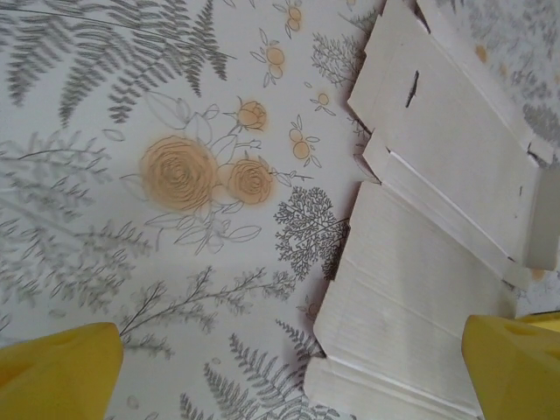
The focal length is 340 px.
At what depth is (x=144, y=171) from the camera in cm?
16.9

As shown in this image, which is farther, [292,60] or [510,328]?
[292,60]

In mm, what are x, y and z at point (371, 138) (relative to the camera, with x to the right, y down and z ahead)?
(66, -54, 256)

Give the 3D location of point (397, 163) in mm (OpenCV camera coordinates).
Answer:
(91, -38, 270)

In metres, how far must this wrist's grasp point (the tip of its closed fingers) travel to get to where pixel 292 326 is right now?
0.12

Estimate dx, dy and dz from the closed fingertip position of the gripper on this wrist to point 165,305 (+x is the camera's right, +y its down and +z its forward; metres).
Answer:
(-0.061, 0.013, 0.077)

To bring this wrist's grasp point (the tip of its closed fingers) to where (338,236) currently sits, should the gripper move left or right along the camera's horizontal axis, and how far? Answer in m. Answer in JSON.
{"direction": "right", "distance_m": 0.036}

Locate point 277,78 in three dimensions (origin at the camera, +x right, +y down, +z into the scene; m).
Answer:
(-0.003, -0.084, 0.215)

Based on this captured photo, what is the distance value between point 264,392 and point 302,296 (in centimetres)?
5.9

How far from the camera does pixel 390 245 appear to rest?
0.851ft

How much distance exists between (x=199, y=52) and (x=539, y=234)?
1.357ft

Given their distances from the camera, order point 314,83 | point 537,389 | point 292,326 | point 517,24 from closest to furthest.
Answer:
1. point 537,389
2. point 292,326
3. point 314,83
4. point 517,24

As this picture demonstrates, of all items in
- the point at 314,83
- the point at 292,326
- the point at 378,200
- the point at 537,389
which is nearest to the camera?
the point at 537,389

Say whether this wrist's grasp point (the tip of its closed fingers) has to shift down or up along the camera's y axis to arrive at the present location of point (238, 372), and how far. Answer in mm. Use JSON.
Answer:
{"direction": "down", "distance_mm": 56}

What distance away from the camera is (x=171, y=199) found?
0.17 m

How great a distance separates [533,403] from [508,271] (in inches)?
13.32

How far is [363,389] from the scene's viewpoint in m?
0.24

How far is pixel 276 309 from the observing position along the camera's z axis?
0.20 metres

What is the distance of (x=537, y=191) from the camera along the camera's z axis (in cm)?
39.9

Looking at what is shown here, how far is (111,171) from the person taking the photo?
16.2 cm

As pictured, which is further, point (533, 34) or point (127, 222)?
point (533, 34)

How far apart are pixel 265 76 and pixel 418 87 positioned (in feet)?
0.50

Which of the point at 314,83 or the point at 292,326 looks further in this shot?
the point at 314,83

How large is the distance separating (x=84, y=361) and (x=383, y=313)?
0.699ft

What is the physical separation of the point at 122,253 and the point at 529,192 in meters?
0.43

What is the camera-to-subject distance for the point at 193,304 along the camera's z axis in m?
0.18

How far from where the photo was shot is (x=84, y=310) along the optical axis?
15.2 centimetres
